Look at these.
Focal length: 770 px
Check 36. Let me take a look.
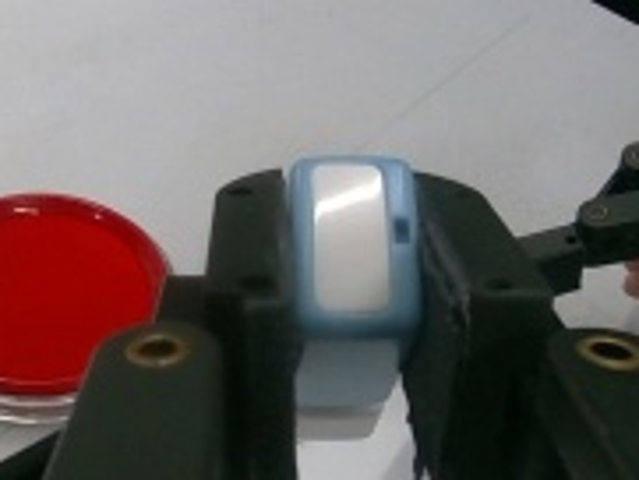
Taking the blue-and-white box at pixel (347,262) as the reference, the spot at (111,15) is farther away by 25.7 cm.
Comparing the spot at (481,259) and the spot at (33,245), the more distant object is the spot at (33,245).
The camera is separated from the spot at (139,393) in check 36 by 7.0 cm.
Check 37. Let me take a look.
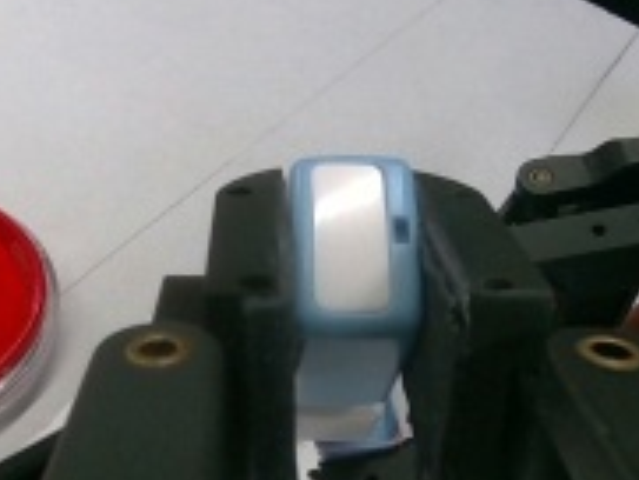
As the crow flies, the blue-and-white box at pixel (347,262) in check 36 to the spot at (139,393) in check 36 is 3.9 cm.
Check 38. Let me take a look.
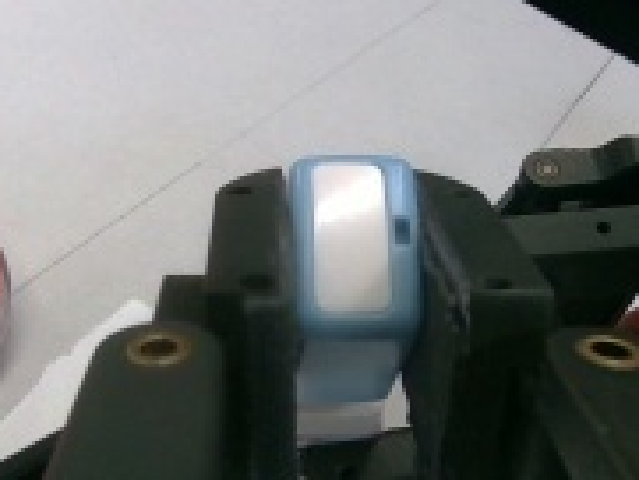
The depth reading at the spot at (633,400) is 7.1 cm.
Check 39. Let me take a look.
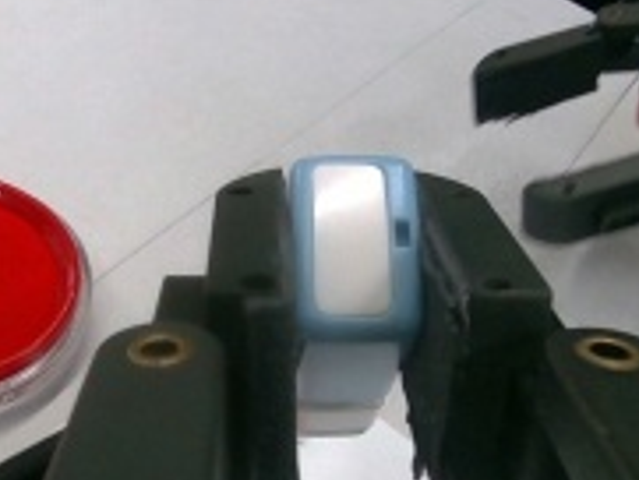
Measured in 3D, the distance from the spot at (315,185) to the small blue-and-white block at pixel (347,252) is 1.1 cm.
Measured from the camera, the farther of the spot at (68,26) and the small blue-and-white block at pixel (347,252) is the spot at (68,26).
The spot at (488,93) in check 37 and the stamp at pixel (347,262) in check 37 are 29.0 cm apart.
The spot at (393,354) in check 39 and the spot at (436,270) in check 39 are 1.4 cm apart.
